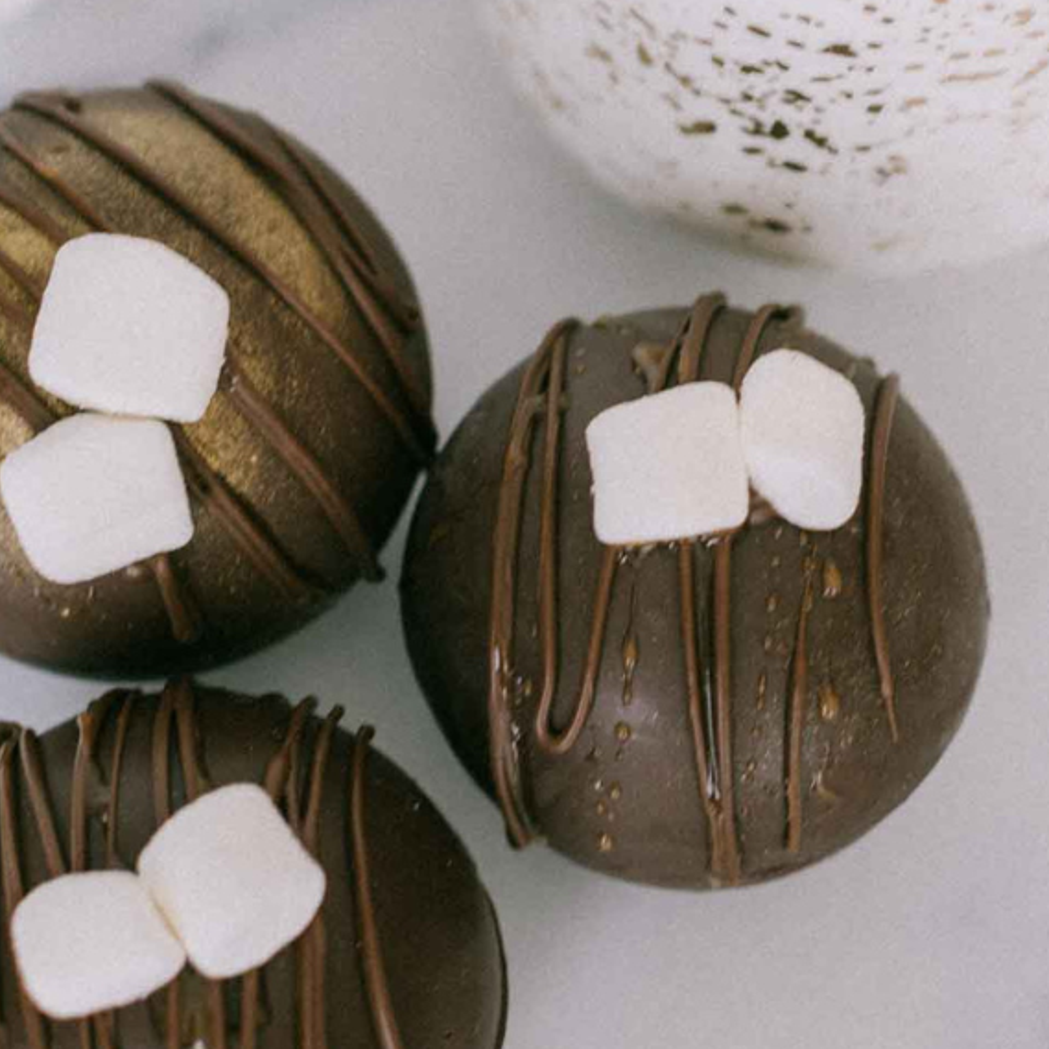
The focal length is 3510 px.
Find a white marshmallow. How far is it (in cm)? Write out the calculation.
Pixel: (129, 329)
Opposite edges: (43, 295), (222, 365)
Apparent size = sqrt((222 - 43)**2 + (365 - 295)**2) = 192 px
Actual size ~ 1.9 cm
Distance = focal length * actual size / apparent size = 3510 * 1.9 / 192 = 34.7 cm
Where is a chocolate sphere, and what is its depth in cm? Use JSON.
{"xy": [240, 459], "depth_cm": 35.3}
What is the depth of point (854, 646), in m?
0.346
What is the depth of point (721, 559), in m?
0.344
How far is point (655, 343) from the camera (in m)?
0.363
